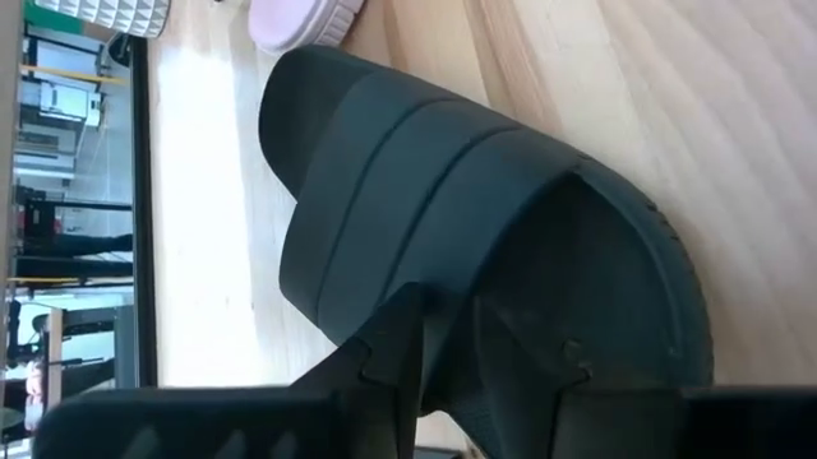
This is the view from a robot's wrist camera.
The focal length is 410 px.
Relative to the gripper's current aim, how far over and up or down is the black slide at (452, 203)? [inches]
Answer:
0.0 in right, 0.9 in up
